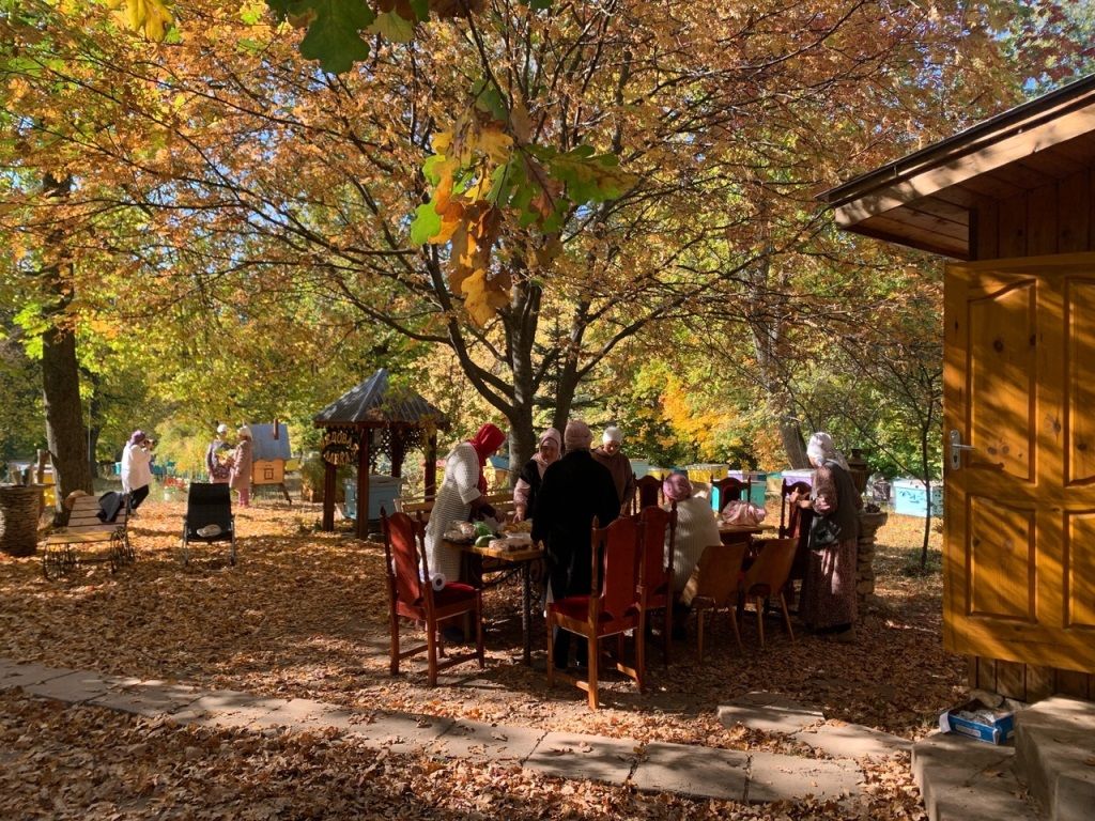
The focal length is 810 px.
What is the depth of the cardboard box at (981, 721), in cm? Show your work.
Edges: (939, 716), (1014, 723)
Physical span ≈ 38.2 cm
Apparent span = √((1014 - 939)² + (723 - 716)²) = 75 px
Distance from the camera = focal length · physical span / apparent span = 810 · 38.2 / 75 = 412.6 cm
